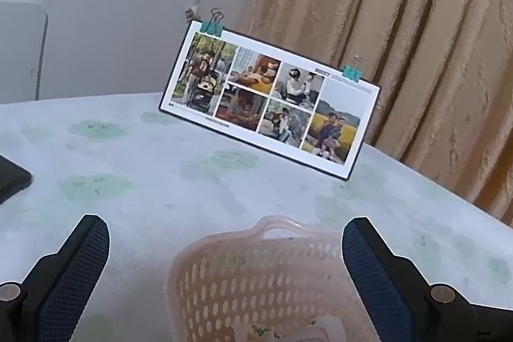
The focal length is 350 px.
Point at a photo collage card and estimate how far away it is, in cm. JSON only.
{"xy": [269, 103], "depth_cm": 49.3}
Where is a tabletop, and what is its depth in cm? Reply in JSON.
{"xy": [166, 194], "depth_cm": 32.9}
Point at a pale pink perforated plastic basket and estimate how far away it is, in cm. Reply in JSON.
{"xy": [223, 286], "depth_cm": 19.0}
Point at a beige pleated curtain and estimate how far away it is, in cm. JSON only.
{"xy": [481, 23], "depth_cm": 69.3}
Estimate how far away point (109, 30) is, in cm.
93.0
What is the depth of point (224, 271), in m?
0.188
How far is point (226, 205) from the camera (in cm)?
34.3
